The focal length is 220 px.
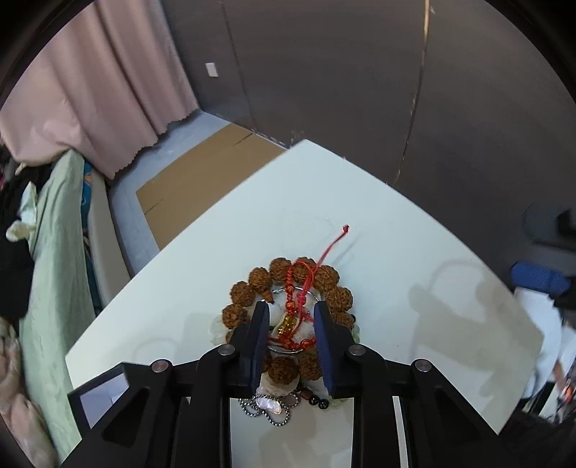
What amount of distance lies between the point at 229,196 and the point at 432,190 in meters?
0.521

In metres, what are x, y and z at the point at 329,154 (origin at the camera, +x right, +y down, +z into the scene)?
(0.043, -0.103, 0.219)

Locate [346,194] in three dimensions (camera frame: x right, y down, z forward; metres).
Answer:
(0.052, -0.051, 0.193)

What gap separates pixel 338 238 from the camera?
0.574 ft

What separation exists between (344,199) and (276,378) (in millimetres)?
154

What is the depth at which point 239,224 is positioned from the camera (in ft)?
0.645

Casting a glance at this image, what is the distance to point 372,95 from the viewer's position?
1.373 ft

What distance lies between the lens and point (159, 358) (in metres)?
0.148

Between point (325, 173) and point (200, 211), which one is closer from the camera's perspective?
point (325, 173)

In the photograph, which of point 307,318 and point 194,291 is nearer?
point 307,318

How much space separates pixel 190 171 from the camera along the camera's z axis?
3.044 ft

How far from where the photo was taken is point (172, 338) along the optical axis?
15.6 centimetres

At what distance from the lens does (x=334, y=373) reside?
0.068 meters

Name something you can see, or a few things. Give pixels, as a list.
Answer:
- red knotted cord bracelet (300, 288)
- silver ball chain (268, 412)

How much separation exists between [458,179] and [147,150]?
1.612 metres

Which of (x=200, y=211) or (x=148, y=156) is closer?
(x=200, y=211)

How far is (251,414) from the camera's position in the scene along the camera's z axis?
0.124 m

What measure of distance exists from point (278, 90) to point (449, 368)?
0.856 meters
